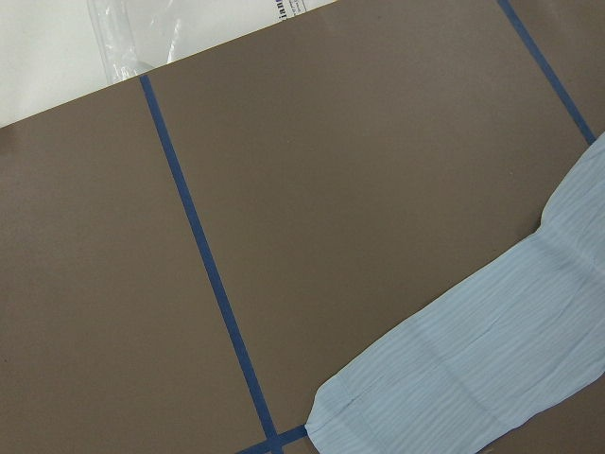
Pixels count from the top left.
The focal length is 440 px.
(1) Roughly how far is pixel x=553, y=340 from pixel x=267, y=165 in the actual scene?
A: 315 millimetres B: 164 millimetres C: 86 millimetres
Solution: A
(2) If I'm looking through this camera, how far away is pixel x=465, y=77?
A: 466 millimetres B: 986 millimetres
Solution: A
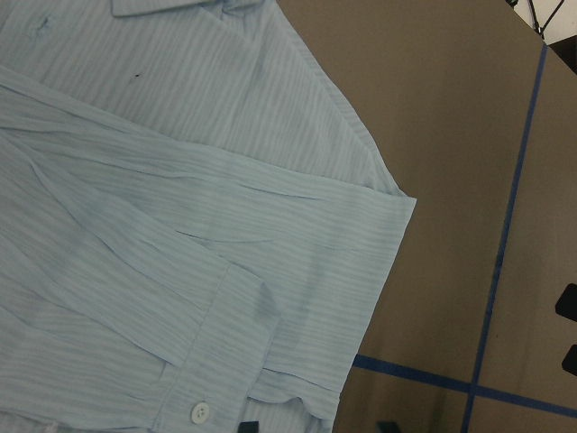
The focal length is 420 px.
(3) Roughly how far is pixel x=81, y=157 from pixel x=89, y=347 in the actual scene?
A: 69 millimetres B: 106 millimetres
Solution: B
(4) If I'm looking through this camera, how far away is pixel x=81, y=157?
A: 236 millimetres B: 718 millimetres C: 412 millimetres D: 135 millimetres
Solution: A
